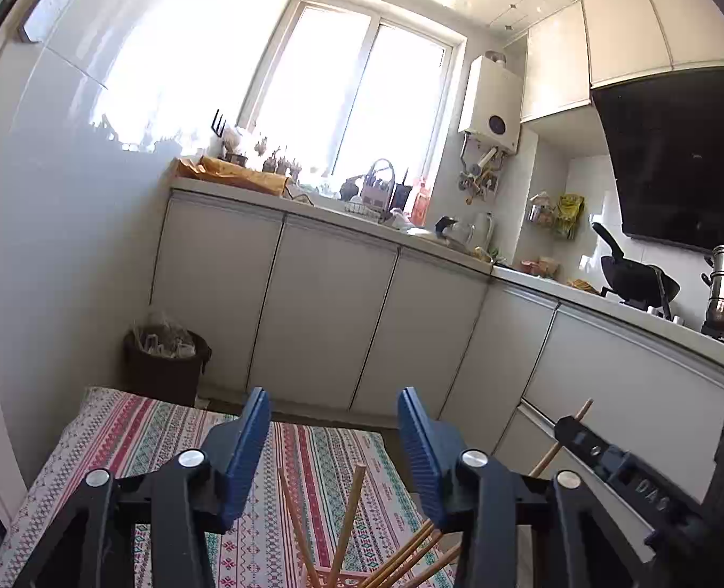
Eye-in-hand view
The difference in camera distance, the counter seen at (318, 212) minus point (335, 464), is 19.3 in.
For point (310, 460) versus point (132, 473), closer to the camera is point (132, 473).
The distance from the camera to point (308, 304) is 42.9 in.
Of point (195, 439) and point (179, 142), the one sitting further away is point (179, 142).
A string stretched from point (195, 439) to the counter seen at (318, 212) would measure 30.4 in.
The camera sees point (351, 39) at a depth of 60.5 in.
